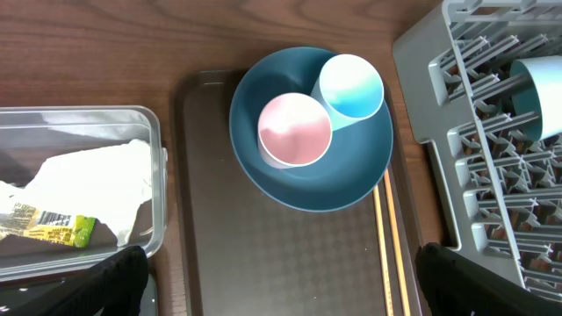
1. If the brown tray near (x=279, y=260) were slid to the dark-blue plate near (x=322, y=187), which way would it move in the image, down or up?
Up
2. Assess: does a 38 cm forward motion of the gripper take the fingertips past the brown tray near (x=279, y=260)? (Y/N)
Y
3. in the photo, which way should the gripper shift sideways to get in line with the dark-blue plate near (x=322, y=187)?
Right
